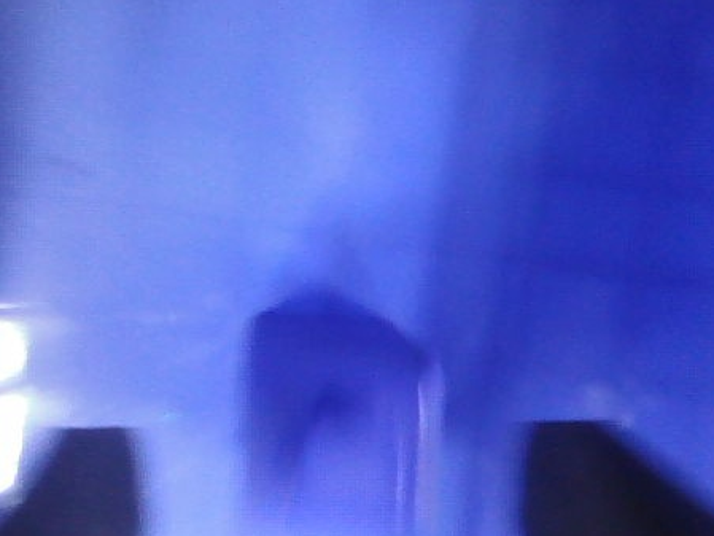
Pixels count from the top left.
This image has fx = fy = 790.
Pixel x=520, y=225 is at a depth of 246 mm.
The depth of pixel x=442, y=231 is 242 mm.
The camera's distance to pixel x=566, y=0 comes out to 244 mm.
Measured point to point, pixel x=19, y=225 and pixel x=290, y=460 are 104 mm apart.
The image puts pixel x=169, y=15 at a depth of 224 mm.
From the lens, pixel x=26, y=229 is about 220 mm away.
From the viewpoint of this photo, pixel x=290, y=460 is 186 mm away.
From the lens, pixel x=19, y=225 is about 220 mm away.
